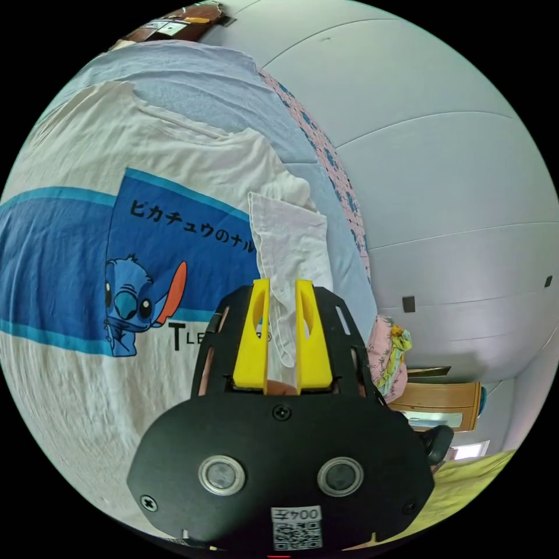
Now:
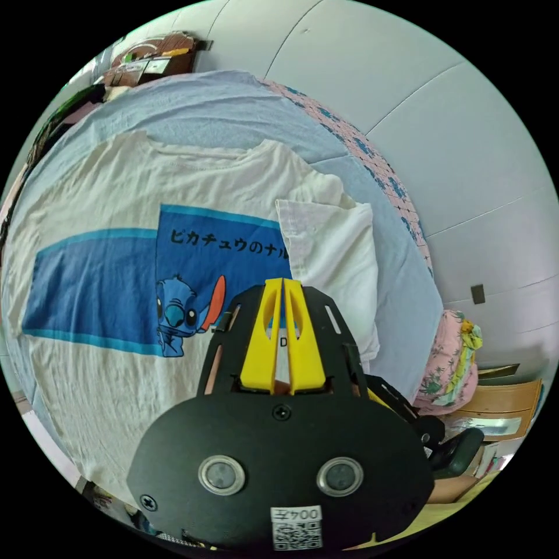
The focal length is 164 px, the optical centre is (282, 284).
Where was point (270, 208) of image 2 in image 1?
[241, 198]
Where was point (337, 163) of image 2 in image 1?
[306, 168]
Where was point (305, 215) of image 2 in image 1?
[274, 212]
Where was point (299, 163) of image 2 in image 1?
[274, 160]
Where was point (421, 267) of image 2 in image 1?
[362, 275]
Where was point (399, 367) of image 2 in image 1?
hidden
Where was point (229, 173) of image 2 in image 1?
[206, 152]
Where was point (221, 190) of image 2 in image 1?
[195, 167]
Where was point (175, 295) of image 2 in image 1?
[128, 280]
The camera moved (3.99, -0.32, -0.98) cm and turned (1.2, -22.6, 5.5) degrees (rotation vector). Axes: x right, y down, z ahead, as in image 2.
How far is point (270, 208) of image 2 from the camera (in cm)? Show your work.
Same point in image 1: (241, 198)
Lens distortion: too large to triangulate
Depth by eye ≈ 26.6 cm
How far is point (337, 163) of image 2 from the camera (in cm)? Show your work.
Same point in image 1: (306, 168)
Lens distortion: too large to triangulate
Depth by eye ≈ 38.4 cm
